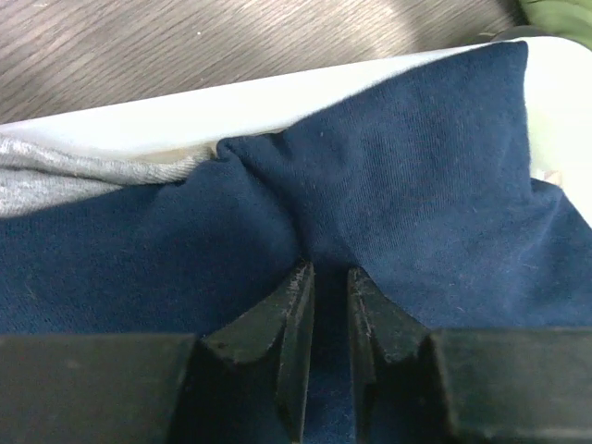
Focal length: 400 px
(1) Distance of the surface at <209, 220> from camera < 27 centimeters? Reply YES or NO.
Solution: YES
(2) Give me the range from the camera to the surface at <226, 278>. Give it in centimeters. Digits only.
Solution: 12.9
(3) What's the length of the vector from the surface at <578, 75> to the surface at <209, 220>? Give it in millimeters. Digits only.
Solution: 133
